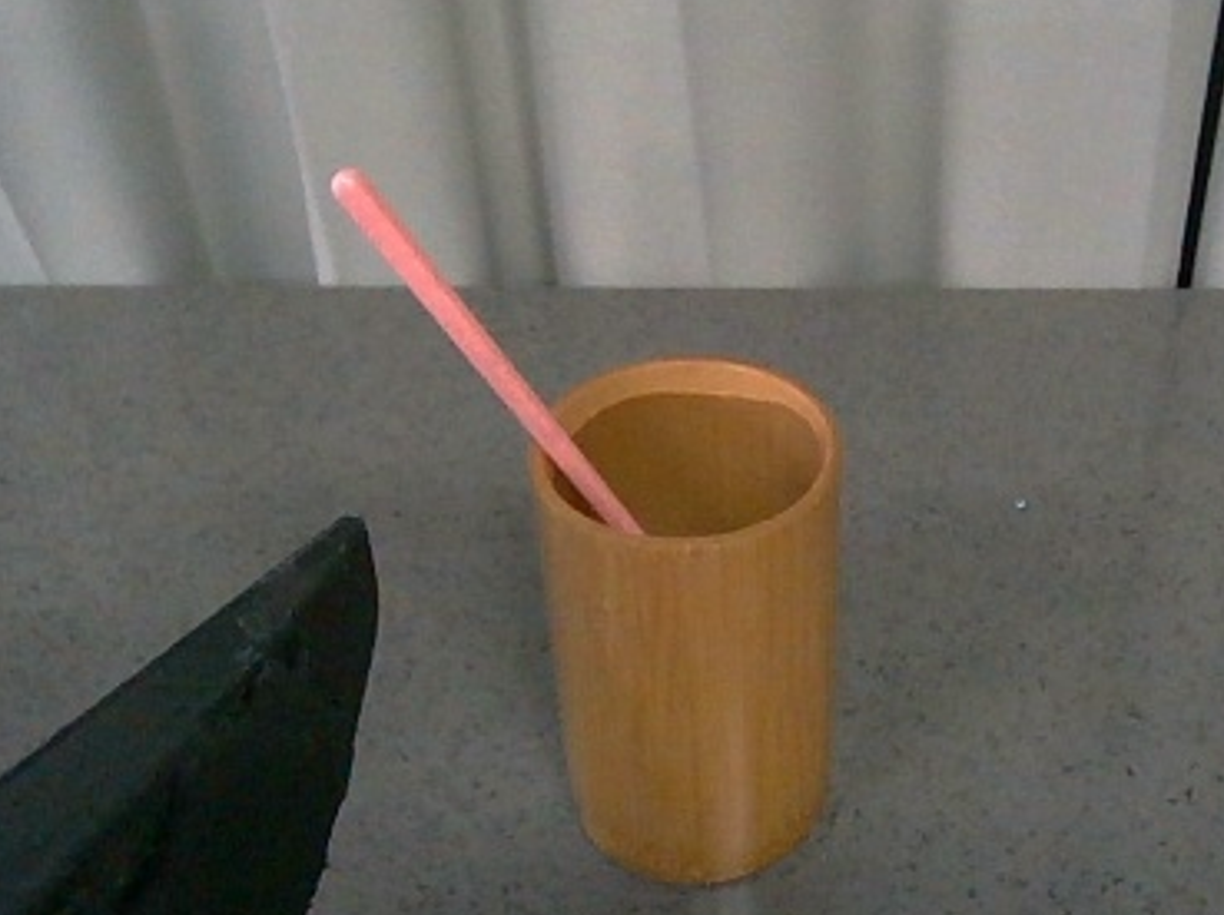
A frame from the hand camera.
> How wide is the holder, for grasping purposes (m)? Roughly is fine. Answer in a sentence.
I'd estimate 0.08 meters.
> Give the true size of the holder along its longest axis. I need it in m. Roughly is fine. Tell me briefly.
Approximately 0.15 meters.
